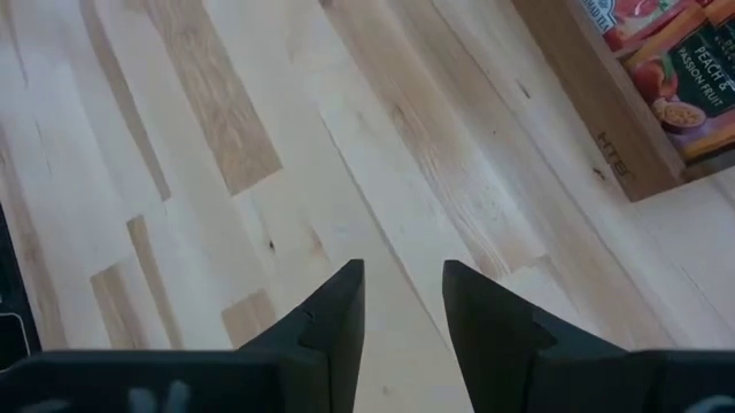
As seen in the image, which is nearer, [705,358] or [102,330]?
[705,358]

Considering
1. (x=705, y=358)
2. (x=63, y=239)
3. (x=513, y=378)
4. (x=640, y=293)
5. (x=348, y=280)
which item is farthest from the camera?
(x=63, y=239)

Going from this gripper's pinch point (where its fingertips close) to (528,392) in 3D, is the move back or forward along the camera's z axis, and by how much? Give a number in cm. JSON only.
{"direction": "back", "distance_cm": 4.9}

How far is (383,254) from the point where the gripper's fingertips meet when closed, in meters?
0.151

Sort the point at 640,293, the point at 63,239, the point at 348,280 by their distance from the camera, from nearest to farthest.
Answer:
the point at 348,280 < the point at 640,293 < the point at 63,239

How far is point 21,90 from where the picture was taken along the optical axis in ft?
1.094

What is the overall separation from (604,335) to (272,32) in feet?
1.074

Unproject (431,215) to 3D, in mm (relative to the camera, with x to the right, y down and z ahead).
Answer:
(43, 4, 259)

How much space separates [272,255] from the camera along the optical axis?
0.270m

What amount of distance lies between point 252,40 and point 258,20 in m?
0.020

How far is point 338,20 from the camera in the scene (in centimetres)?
30.0

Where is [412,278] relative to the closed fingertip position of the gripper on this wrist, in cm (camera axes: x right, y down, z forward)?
(1.9, 2.8, 14.4)

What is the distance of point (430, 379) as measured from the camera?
0.785 ft

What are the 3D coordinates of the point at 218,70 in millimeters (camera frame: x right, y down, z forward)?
(-124, -115, 307)

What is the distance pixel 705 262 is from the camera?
229 millimetres

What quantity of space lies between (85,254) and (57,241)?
0.029 metres

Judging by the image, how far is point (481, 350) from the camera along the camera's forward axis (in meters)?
0.079

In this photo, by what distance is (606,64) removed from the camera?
0.710 ft

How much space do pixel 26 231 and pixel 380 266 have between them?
294mm

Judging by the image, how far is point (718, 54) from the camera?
0.182 metres

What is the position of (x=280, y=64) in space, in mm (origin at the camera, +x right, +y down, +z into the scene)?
(-71, -117, 300)

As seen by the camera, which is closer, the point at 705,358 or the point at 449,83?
the point at 705,358

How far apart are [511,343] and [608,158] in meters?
0.233

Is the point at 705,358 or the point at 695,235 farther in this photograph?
the point at 695,235

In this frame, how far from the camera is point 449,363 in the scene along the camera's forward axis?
239 millimetres

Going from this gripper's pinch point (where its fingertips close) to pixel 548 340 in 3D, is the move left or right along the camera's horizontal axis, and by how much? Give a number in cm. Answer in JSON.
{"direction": "right", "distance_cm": 1.9}

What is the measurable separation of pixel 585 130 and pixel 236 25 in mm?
286
